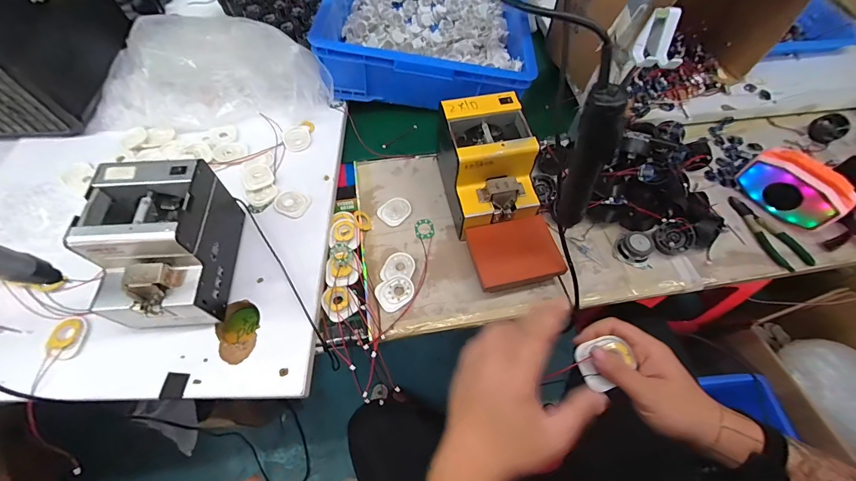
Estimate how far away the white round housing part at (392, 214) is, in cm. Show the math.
Edge pixels: (382, 221), (407, 200)
Physical span across the line of sight: about 5.8 cm
Span in pixels = sqrt((407 - 382)^2 + (221 - 200)^2) = 33 px
Focal length: about 360 px
Depth = focal length * physical span / span in pixels = 360 * 5.8 / 33 = 63.3 cm
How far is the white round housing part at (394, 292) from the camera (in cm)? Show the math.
Edge pixels: (378, 302), (413, 283)
Physical span across the line of sight: about 6.2 cm
Span in pixels = sqrt((413 - 378)^2 + (302 - 283)^2) = 40 px
Depth = focal length * physical span / span in pixels = 360 * 6.2 / 40 = 55.8 cm
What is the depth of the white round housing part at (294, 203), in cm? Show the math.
Edge pixels: (276, 196), (306, 211)
Physical span across the line of sight: about 5.7 cm
Span in pixels = sqrt((306 - 276)^2 + (211 - 196)^2) = 34 px
Depth = focal length * physical span / span in pixels = 360 * 5.7 / 34 = 60.4 cm
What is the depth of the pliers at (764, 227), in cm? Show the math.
Edge pixels: (729, 197), (810, 266)
Physical span across the line of sight: about 18.2 cm
Span in pixels = sqrt((810 - 729)^2 + (266 - 197)^2) = 106 px
Depth = focal length * physical span / span in pixels = 360 * 18.2 / 106 = 61.8 cm
